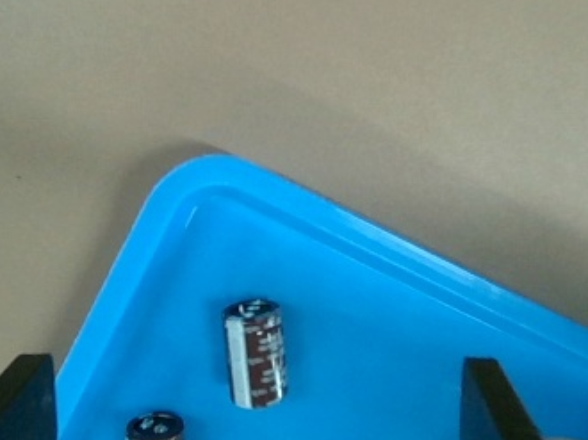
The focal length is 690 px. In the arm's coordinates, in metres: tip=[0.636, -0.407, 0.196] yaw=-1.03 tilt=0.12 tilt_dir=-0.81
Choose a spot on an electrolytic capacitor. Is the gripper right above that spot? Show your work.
Electrolytic capacitor: at (155, 437)
Spot straight below the gripper: (236, 233)
Gap right in the image ~ -0.043 m
Gap up in the image ~ -0.097 m
Image right, in the arm's axes = (cos(yaw), sin(yaw)) = (cos(-1.03), sin(-1.03)) = (0.515, -0.857)
Image up, in the arm's axes = (-sin(yaw), cos(yaw)) = (0.857, 0.515)
Move = gap right * image right + gap up * image up = -0.043 * (0.515, -0.857) + (-0.097) * (0.857, 0.515) = (-0.105, -0.013) m
Goal = tip + move = (0.636, -0.407) + (-0.105, -0.013) = (0.531, -0.420) m
Distance to move = sqrt((-0.105)**2 + (-0.013)**2) = 0.106 m
Lined up (within 0.02 m)? 0.106 >= 0.02, so no
